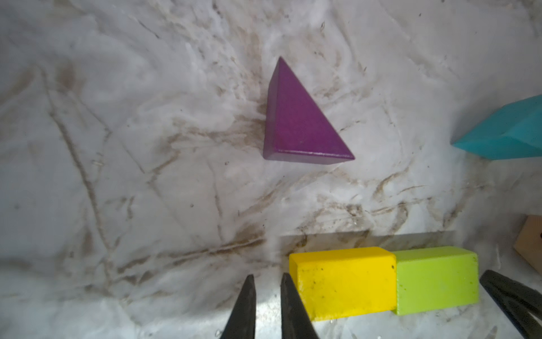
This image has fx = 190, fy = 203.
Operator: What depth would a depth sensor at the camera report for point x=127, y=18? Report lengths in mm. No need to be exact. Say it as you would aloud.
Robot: one hundred one millimetres
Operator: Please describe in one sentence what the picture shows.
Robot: The picture shows several coloured blocks resting on a pale, marble-patterned surface, with dark pointed prongs visible at the edges of the view.
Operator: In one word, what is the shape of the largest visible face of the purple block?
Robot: Triangle
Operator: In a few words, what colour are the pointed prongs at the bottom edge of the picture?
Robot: They are black.
